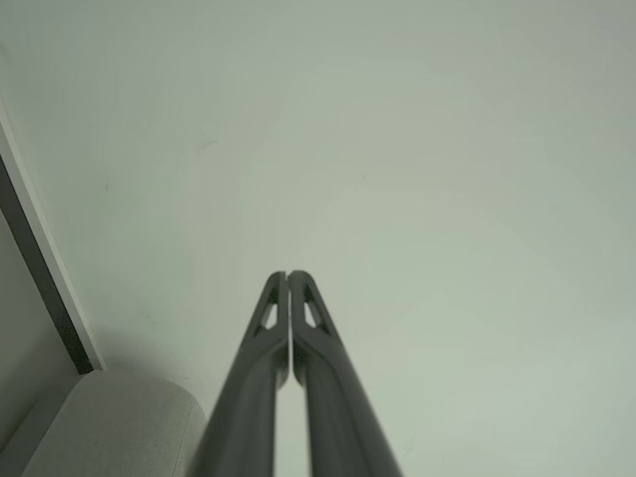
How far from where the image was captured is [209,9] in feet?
1.428

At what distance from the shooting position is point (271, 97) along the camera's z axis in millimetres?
494

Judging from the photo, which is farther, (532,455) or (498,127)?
(532,455)

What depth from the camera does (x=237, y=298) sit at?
0.670 meters

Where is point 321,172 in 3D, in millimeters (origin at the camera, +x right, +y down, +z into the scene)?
(5, -102, 553)

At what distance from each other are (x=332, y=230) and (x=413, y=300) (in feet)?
0.739

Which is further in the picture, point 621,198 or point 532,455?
point 532,455

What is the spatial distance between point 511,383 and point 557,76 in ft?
2.125

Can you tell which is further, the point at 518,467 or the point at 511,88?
the point at 518,467

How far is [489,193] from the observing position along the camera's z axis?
59.0 cm

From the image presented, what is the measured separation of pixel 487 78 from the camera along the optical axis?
1.651ft

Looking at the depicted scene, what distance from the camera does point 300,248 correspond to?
621 mm

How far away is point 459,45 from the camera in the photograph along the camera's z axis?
481 millimetres

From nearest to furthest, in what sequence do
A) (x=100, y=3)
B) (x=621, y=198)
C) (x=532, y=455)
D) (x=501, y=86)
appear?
(x=100, y=3) → (x=501, y=86) → (x=621, y=198) → (x=532, y=455)

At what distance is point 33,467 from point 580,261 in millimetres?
976

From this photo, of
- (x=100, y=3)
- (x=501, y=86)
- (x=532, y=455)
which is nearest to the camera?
(x=100, y=3)

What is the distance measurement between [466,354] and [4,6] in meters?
0.983

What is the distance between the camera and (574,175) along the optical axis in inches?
22.81

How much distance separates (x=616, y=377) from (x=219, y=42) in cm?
104.8

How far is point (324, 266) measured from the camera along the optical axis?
643 mm

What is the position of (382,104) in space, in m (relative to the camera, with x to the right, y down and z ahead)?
(0.089, -0.187, 0.510)

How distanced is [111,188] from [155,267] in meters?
0.164

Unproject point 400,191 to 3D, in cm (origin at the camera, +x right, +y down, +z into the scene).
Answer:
(13.0, -7.4, 57.8)
